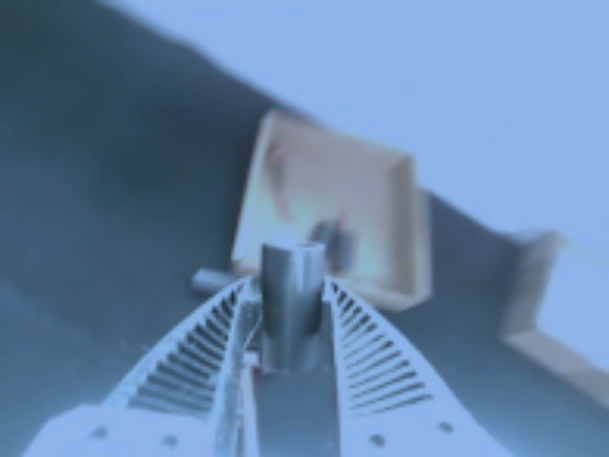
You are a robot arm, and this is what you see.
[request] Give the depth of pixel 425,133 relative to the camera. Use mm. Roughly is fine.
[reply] I'd estimate 419mm.
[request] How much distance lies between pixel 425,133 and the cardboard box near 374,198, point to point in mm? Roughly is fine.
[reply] About 82mm apart.
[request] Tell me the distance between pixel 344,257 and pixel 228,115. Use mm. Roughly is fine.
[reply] Around 206mm.
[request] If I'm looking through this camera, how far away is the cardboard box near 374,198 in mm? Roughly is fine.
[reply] Its depth is about 453mm.
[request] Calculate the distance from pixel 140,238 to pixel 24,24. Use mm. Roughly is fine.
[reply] Somewhere around 290mm.
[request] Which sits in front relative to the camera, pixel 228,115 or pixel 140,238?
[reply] Pixel 140,238, by the look of it.
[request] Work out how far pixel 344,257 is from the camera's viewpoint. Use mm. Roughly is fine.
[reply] Somewhere near 402mm.
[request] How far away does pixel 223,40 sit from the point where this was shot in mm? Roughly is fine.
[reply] Close to 460mm.
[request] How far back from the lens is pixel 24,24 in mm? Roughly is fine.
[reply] It's 471mm away.
